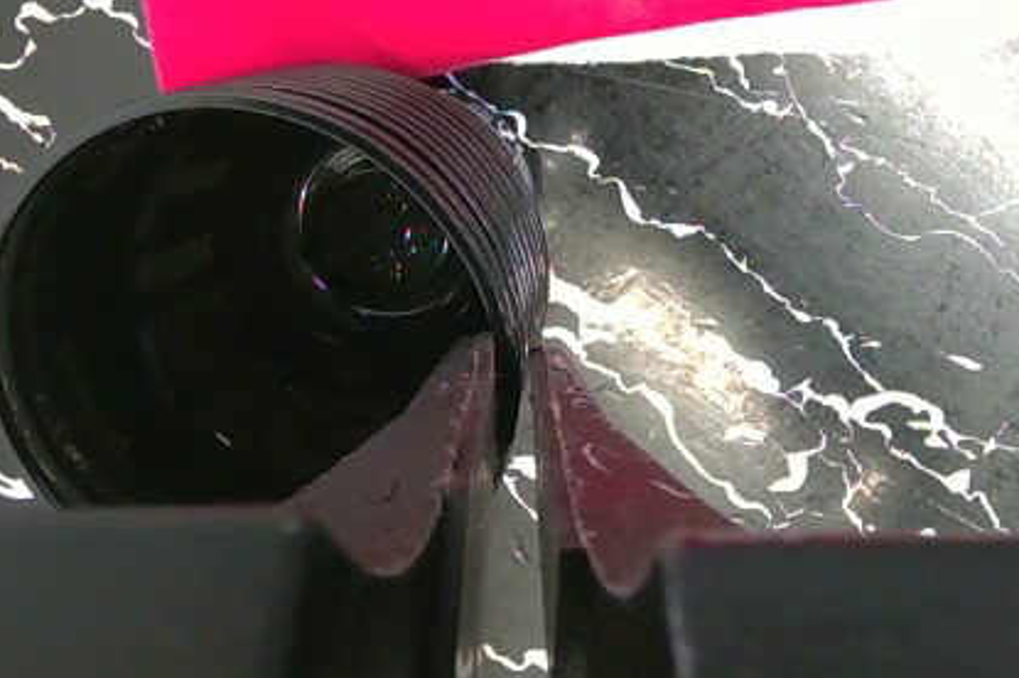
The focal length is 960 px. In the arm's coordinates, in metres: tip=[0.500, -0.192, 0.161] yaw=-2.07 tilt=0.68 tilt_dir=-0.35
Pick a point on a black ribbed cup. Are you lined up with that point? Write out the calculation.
Black ribbed cup: pixel (236, 271)
Spot straight below the gripper: (519, 366)
Gap right in the picture ≈ -0.077 m
Gap up in the picture ≈ -0.003 m
Picture right, in the arm's axes = (cos(yaw), sin(yaw)) = (cos(-2.07), sin(-2.07)) = (-0.479, -0.878)
Picture up, in the arm's axes = (-sin(yaw), cos(yaw)) = (0.878, -0.479)
Move = gap right × picture right + gap up × picture up = -0.077 × (-0.479, -0.878) + (-0.003) × (0.878, -0.479) = (0.034, 0.069) m
New position = tip + move = (0.500, -0.192) + (0.034, 0.069) = (0.534, -0.123) m
Length of the move = √(0.034² + 0.069²) = 0.077 m
Lined up (within 0.02 m)? 0.077 ≥ 0.02, so no
